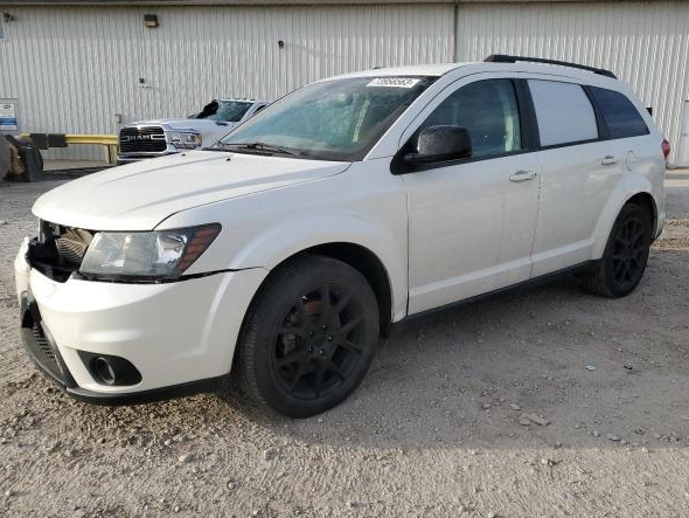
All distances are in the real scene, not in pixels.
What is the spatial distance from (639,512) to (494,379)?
1230 mm

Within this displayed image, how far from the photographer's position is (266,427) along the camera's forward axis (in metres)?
3.03

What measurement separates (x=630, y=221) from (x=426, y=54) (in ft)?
44.6

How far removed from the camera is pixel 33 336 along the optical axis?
3.07 metres

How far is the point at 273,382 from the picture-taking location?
291cm

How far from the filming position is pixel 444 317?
4544 mm

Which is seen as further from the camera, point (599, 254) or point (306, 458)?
point (599, 254)

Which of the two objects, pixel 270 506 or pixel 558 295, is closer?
pixel 270 506

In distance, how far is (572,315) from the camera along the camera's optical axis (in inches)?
183

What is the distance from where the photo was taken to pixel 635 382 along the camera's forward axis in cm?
351

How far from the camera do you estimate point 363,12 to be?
57.2 feet

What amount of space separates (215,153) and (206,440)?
1.74 meters

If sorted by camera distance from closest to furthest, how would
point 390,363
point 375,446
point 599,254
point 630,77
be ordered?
1. point 375,446
2. point 390,363
3. point 599,254
4. point 630,77

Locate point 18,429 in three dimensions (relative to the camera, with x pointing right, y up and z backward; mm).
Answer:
(-1567, -819, -2985)

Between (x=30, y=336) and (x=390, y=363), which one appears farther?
(x=390, y=363)

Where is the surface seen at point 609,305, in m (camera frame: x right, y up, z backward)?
(2.10, -0.37, -4.87)

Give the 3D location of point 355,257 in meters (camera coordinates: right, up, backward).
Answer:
(0.06, 0.01, -3.27)

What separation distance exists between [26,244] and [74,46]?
1805cm

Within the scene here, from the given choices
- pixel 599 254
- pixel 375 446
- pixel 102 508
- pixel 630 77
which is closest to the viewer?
pixel 102 508

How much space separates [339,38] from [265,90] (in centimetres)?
264

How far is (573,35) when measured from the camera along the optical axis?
16.9 metres

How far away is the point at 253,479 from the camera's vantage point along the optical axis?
2.62m

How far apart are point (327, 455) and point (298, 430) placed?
9.9 inches
